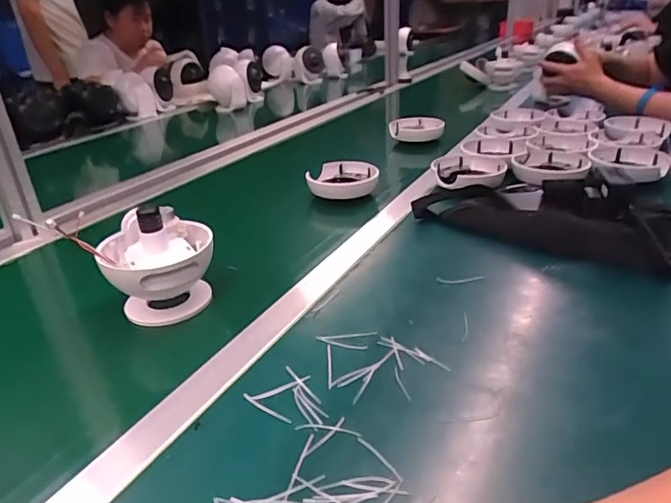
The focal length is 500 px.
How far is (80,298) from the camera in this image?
32.49 inches

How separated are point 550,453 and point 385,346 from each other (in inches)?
6.50

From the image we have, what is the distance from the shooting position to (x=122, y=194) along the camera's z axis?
0.930 meters

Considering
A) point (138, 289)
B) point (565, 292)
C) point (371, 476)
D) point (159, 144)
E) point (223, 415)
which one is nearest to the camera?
point (371, 476)

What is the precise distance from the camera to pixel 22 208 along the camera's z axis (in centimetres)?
74.7

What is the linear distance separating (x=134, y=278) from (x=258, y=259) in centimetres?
67.5

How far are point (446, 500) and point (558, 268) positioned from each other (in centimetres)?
36.8

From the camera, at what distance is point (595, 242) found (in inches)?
24.05

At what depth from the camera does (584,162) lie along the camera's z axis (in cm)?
83.9

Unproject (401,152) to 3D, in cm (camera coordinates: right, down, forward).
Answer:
(14.8, -22.5, 112.9)

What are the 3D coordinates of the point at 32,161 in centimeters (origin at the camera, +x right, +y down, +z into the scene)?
(-82.7, -24.5, 136.5)

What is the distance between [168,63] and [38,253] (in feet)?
4.722

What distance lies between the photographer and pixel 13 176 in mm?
727

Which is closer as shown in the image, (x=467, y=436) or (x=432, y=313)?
(x=467, y=436)

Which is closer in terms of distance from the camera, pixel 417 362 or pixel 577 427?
pixel 577 427

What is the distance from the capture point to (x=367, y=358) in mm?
453

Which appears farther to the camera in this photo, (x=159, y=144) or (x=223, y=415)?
(x=159, y=144)

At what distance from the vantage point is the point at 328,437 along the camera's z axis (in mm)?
373

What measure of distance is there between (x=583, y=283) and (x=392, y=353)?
0.267 m

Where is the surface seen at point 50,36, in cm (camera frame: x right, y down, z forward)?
(-129.9, -98.0, 227.8)

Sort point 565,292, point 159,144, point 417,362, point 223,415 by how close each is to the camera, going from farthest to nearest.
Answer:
point 159,144, point 565,292, point 417,362, point 223,415

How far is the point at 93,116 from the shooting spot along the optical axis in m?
1.489

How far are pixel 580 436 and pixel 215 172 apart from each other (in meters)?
0.869
